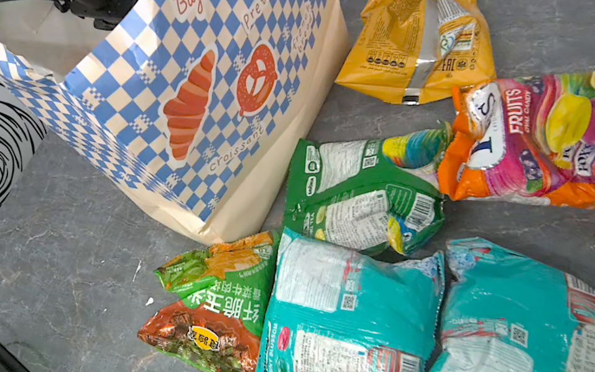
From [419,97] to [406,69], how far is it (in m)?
0.03

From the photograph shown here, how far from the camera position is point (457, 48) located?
442mm

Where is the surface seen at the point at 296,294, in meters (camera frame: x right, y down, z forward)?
(-0.003, 0.087, 0.355)

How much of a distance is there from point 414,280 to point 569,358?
0.10 m

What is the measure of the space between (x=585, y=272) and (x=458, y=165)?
116mm

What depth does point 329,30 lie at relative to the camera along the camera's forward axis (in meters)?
0.45

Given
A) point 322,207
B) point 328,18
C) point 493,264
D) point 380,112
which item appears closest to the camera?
point 493,264

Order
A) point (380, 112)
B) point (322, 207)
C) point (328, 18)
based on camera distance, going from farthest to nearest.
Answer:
point (380, 112) → point (328, 18) → point (322, 207)

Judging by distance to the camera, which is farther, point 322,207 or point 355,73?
point 355,73

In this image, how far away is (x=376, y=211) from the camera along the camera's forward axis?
37.2 centimetres

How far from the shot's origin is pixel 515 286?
1.045ft

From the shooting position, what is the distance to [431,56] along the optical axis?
43.9 centimetres

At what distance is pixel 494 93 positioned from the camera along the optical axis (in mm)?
402

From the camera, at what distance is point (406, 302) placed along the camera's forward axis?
0.32m

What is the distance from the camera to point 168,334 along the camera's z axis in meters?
0.37

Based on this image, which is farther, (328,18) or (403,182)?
(328,18)

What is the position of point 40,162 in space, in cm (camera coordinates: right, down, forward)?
(-42.2, -3.7, 62.7)

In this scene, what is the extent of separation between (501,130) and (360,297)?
6.77 inches

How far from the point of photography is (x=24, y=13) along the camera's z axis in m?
0.33

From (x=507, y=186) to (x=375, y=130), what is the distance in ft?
0.47

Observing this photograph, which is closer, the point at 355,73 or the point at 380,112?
the point at 355,73

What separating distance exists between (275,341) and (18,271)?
41.8cm

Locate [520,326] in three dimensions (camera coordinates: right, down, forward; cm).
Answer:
(14.8, 9.1, 31.1)
